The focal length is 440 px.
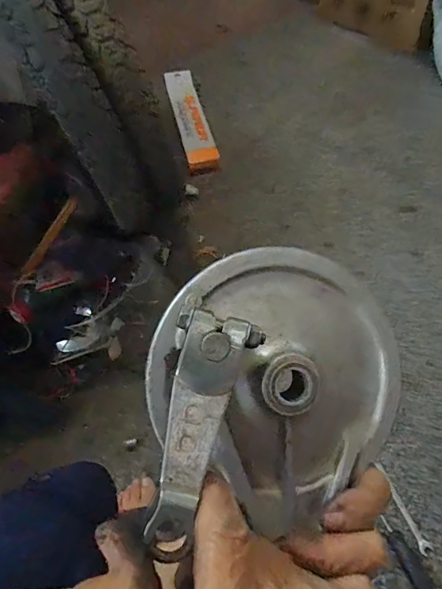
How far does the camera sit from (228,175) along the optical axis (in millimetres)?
1088

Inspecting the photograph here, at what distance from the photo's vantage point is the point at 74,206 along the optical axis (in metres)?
0.749

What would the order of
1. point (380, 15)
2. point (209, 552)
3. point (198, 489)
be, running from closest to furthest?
point (209, 552) < point (198, 489) < point (380, 15)

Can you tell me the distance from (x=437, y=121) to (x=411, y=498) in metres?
1.024

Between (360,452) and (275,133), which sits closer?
(360,452)

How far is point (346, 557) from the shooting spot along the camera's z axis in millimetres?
201

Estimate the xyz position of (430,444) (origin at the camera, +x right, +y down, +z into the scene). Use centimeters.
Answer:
(35.2, 25.2, 73.6)

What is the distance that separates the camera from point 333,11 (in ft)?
4.791

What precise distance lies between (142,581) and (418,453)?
69.2 centimetres

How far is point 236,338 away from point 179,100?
1.267 m

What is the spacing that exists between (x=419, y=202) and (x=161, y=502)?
3.398 feet

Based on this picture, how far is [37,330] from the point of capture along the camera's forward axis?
811 millimetres

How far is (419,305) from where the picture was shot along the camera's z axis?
86.1cm

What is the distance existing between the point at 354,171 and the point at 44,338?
837 millimetres

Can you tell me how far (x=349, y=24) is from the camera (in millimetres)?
1453

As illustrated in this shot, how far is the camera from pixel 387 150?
117.0cm

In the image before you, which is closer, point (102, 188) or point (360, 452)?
point (360, 452)

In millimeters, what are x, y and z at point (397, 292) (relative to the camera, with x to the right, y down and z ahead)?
(365, -3, 905)

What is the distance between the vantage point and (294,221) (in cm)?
101.3

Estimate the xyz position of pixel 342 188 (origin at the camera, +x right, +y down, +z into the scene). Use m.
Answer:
(0.298, -0.260, 1.074)

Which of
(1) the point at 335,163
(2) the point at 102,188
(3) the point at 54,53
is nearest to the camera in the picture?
(3) the point at 54,53

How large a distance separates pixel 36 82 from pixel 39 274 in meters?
0.318

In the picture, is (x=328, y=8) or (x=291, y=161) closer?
(x=291, y=161)
